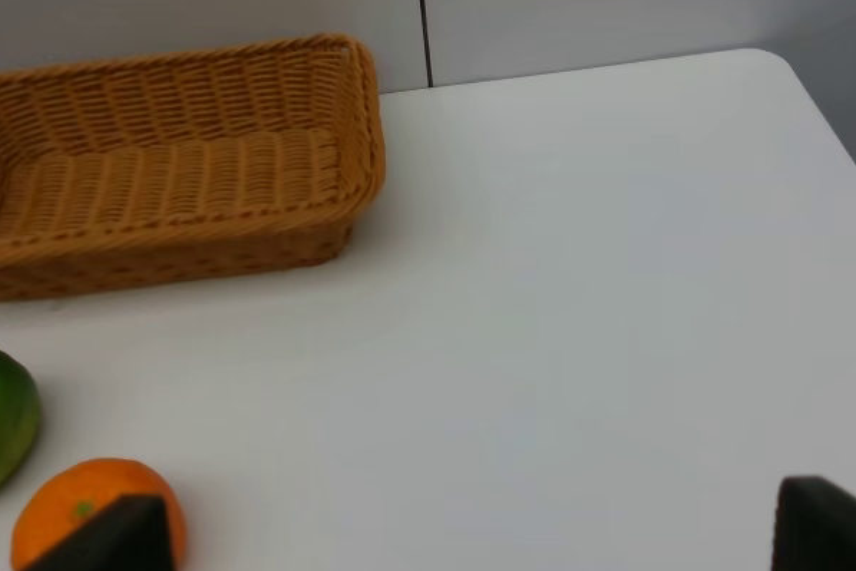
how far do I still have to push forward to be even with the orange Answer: Around 219 millimeters
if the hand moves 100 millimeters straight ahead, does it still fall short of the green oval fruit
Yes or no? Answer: Yes
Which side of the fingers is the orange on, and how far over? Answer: 154 millimeters to the left
